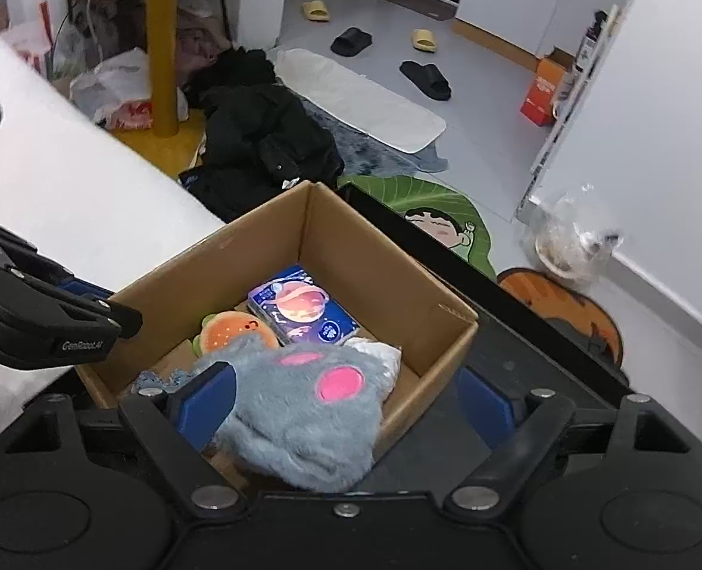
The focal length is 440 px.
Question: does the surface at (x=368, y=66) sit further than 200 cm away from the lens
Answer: nope

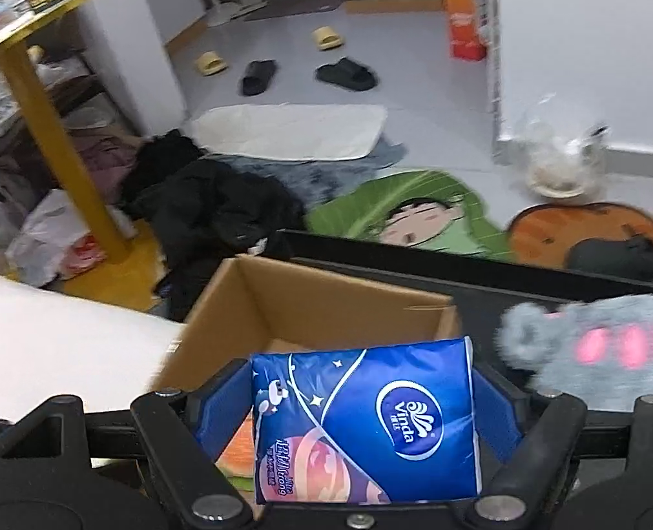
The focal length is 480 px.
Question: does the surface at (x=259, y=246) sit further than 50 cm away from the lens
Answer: yep

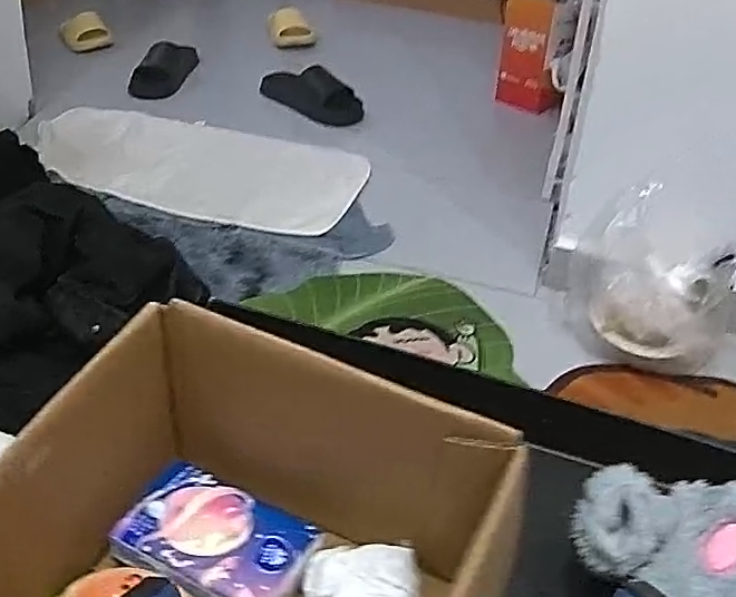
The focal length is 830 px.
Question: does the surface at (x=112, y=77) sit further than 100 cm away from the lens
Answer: yep

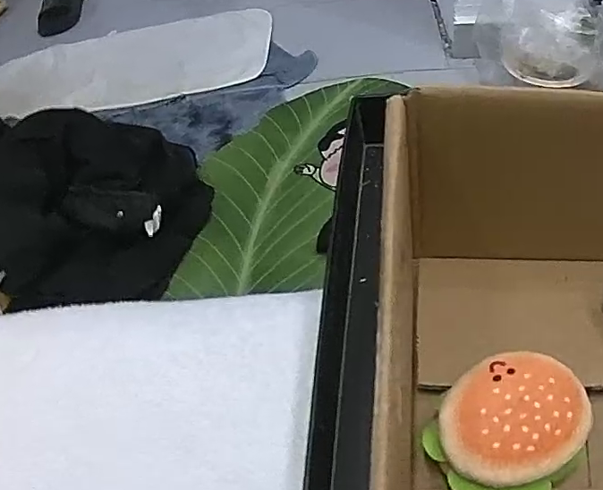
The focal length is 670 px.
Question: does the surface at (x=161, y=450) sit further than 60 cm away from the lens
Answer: nope

